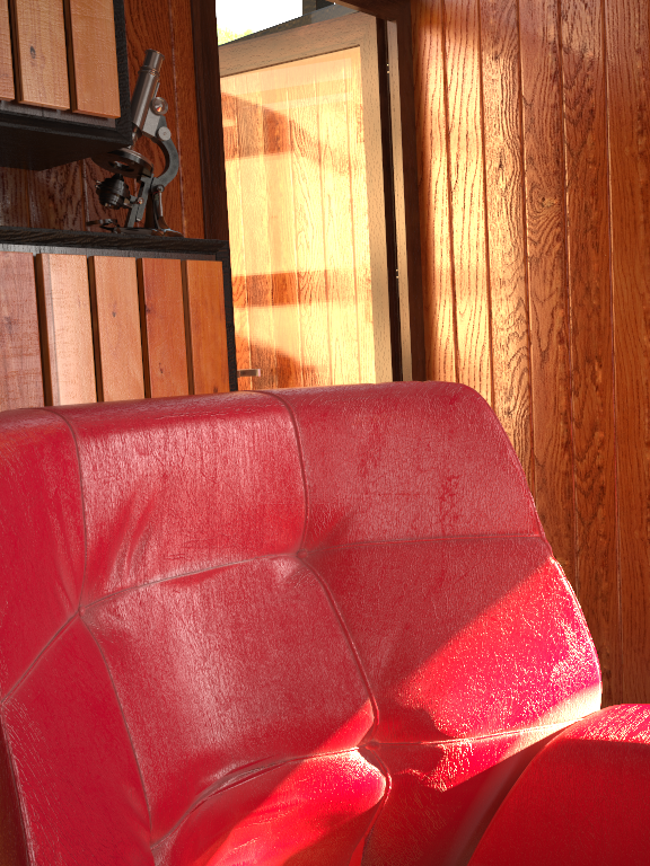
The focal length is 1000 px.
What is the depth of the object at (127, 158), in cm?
182.6
